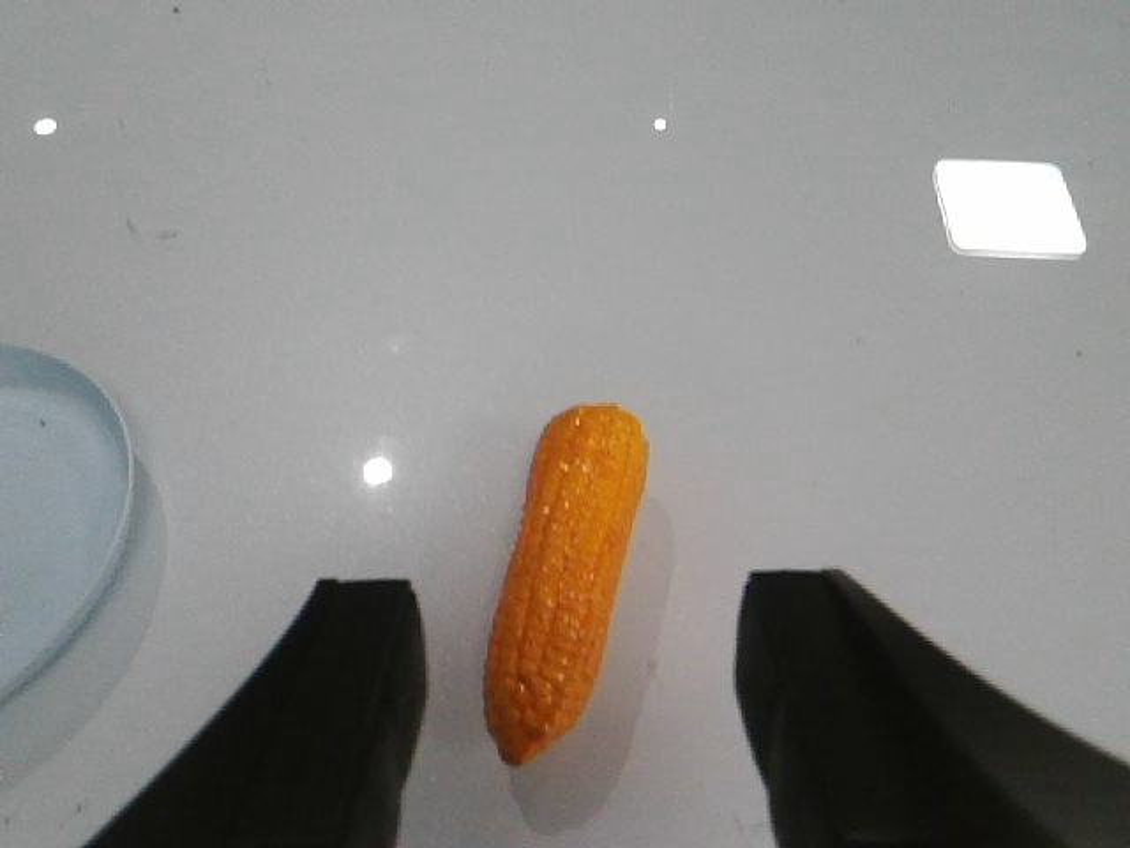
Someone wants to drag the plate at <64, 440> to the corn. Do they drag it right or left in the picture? right
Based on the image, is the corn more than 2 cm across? Yes
